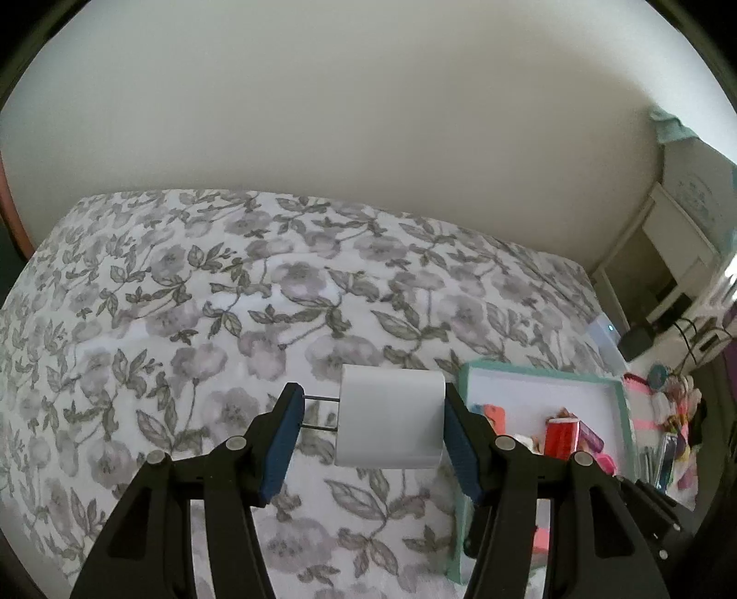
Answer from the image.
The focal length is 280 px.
Q1. How far off is the spot at x=312, y=159 from whoever took this picture (inches)? Digits only.
A1. 16.9

Q2. How far off is the plain cream wall near x=368, y=114 from whoever took this picture (inches)? Digits only.
A2. 14.5

Q3. How far off is the charger near x=391, y=421 from whoever took this picture (inches)? Digits only.
A3. 4.0

Q4. How far off is the spot at x=372, y=332 from whoever took this picture (inches)? Digits only.
A4. 12.5

Q5. How far off is the spot at x=290, y=548 from whoever took this picture (inches)? Digits only.
A5. 7.1

Q6. How far off is the spot at x=260, y=432 from whoever took this picture (inches)? Digits only.
A6. 3.1

Q7. The spot at x=471, y=441 is how far from the camera (inches)? Digits only.
A7. 3.1

